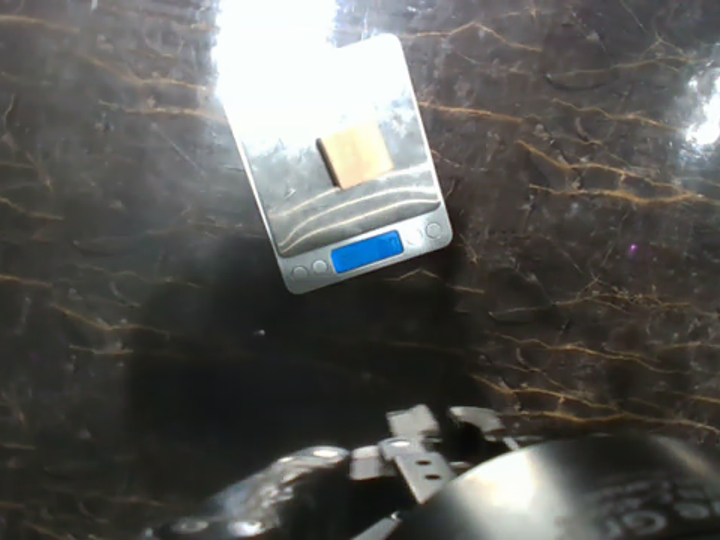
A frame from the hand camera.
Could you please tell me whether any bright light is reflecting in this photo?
Yes, there's bright glare.
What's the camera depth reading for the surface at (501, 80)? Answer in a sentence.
It's roughly 41 cm from the lens.
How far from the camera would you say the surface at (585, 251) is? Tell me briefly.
Depth: 43 cm.
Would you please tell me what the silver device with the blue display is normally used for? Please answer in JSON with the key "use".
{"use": "weighing things"}
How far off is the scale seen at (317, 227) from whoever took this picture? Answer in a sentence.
I'd say 40 cm.
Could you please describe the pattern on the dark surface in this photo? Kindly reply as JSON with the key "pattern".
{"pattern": "marble-like, with thin brownish-gold veins"}
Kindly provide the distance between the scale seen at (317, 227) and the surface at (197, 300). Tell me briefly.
Best guess: 9 cm.
